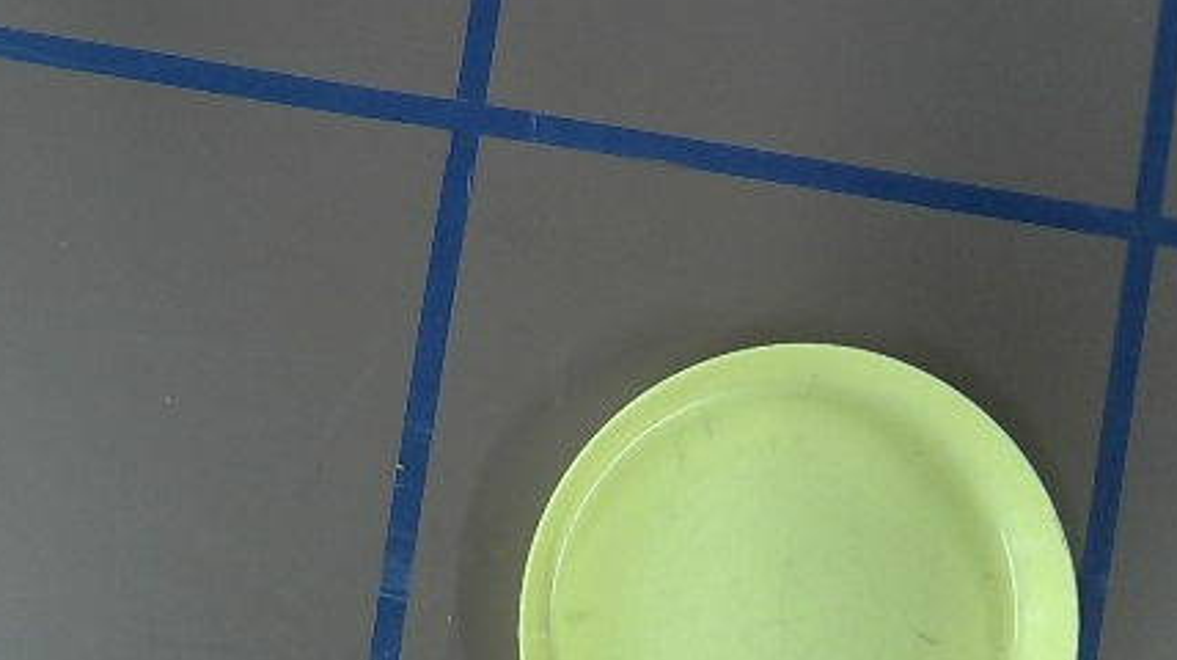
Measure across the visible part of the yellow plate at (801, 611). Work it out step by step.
Physical size ≈ 18.5 cm
Opposite edges: (521, 628), (1076, 628)
Apparent size = 1076 − 521 = 555 px
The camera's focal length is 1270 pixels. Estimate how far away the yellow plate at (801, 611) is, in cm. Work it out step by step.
Depth = focal length × physical size / apparent size = 1270 × 18.5 / 555 = 42.3 cm
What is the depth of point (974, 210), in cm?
42.9
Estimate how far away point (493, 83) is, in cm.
42.0
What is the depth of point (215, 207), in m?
0.416
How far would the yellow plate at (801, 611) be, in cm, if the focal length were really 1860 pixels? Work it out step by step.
Depth = focal length × physical size / apparent size = 1860 × 18.5 / 555 = 62.0 cm
